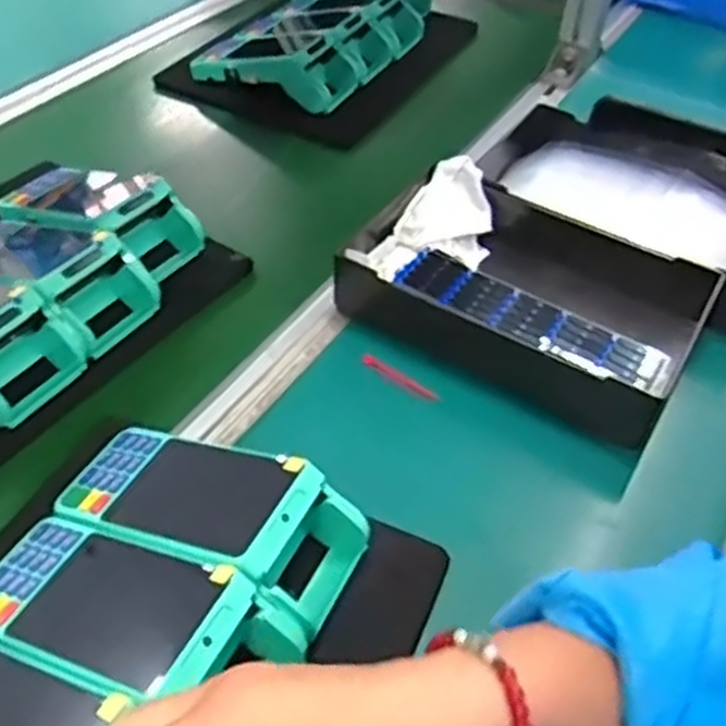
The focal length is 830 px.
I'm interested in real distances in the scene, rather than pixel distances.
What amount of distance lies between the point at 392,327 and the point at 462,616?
0.686 ft

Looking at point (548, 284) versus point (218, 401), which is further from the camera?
point (548, 284)

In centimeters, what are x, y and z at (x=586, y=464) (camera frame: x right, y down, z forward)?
(15.4, 7.0, 57.9)

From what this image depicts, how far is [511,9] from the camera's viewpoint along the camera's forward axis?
113.1 centimetres

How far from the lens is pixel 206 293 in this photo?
671 mm

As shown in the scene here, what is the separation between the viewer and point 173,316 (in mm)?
654

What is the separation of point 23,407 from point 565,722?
39.2cm

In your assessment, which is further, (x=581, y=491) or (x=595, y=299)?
(x=595, y=299)

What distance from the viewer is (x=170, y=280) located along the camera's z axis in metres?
0.66

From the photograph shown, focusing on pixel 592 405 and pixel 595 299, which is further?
pixel 595 299

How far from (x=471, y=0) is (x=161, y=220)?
68.3 cm

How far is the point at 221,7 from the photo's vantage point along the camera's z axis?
111.3 cm

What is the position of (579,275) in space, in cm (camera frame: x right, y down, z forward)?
(17.9, -7.2, 68.8)

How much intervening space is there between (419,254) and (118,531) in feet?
1.05

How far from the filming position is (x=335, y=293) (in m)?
0.63

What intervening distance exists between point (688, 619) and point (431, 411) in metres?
0.29

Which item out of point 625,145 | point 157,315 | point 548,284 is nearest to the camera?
point 157,315

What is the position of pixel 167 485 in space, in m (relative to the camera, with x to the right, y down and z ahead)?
(-0.114, 0.071, 0.486)

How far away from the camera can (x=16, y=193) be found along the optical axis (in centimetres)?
70.5

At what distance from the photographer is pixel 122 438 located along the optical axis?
20.38 inches

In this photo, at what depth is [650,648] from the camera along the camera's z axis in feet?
0.99

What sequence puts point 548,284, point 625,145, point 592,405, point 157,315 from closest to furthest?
point 592,405 < point 157,315 < point 548,284 < point 625,145

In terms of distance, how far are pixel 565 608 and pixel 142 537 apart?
0.764 ft
